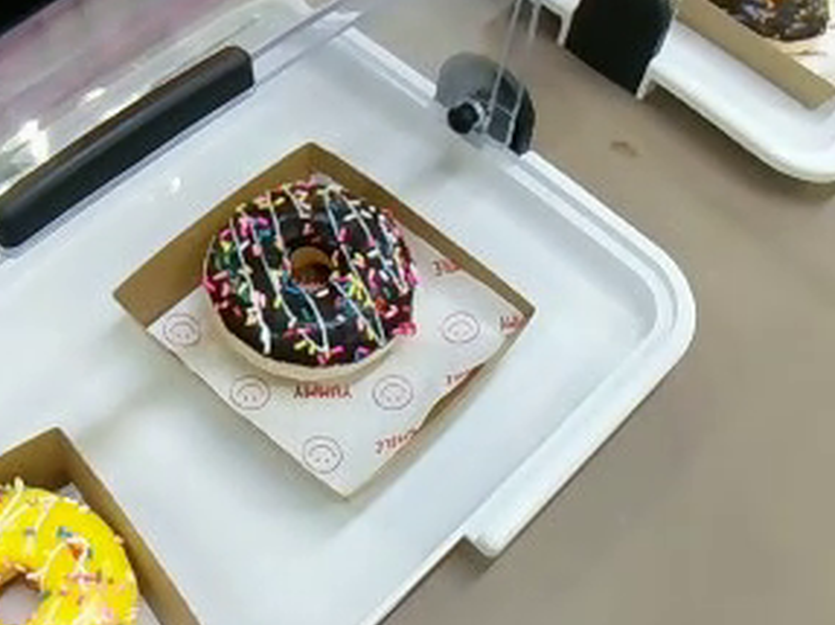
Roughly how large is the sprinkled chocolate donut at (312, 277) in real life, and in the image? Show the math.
Actual size: about 8.8 cm
Edges: (220, 317), (403, 243)
Apparent size = sqrt((403 - 220)^2 + (317 - 243)^2) = 197 px
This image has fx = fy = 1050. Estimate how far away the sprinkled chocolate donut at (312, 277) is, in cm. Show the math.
Distance from the camera = focal length * actual size / apparent size = 1050 * 8.8 / 197 = 46.9 cm
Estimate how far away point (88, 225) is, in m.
0.501
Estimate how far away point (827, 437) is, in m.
0.495
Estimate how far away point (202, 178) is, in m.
0.521
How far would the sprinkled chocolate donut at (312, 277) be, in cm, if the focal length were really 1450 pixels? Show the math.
Distance from the camera = focal length * actual size / apparent size = 1450 * 8.8 / 197 = 64.8 cm
